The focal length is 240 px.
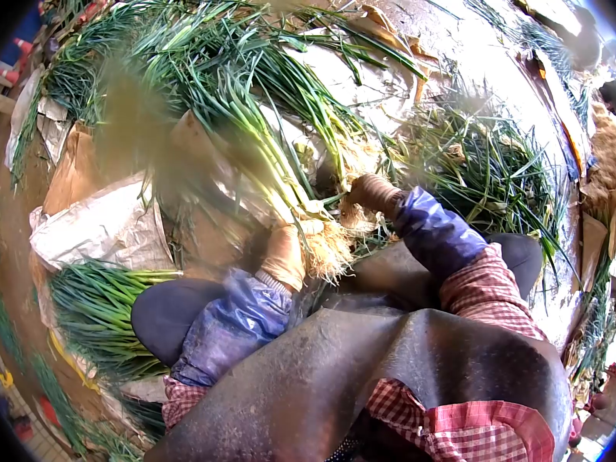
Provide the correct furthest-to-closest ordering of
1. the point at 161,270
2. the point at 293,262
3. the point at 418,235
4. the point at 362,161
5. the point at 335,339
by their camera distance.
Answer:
the point at 161,270
the point at 362,161
the point at 418,235
the point at 293,262
the point at 335,339

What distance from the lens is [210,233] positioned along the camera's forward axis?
2.260 feet

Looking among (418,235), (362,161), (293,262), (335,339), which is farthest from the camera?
(362,161)

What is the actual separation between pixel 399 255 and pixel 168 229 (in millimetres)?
678

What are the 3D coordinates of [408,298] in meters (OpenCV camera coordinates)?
(0.183, 0.122, 0.391)

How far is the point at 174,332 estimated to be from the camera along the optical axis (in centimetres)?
29.7

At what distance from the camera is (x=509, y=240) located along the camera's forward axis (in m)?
0.353

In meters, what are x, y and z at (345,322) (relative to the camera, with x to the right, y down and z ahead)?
(0.044, 0.107, 0.258)

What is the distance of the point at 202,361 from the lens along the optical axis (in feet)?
0.821

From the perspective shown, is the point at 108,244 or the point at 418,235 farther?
the point at 108,244

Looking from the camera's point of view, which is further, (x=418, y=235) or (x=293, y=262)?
(x=418, y=235)

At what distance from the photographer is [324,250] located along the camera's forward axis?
0.361m

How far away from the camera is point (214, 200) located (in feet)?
2.225

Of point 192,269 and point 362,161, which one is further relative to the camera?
point 192,269

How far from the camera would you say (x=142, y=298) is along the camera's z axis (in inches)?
12.80

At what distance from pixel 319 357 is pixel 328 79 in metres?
0.741

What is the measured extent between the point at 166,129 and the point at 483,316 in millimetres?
908

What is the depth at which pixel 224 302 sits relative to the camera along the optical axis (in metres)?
0.320

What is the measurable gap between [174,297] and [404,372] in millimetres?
351

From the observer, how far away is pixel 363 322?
0.265 meters

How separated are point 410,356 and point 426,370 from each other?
24 millimetres

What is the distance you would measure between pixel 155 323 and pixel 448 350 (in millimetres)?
393

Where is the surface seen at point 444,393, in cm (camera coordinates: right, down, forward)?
(10.9, 13.1, 13.2)
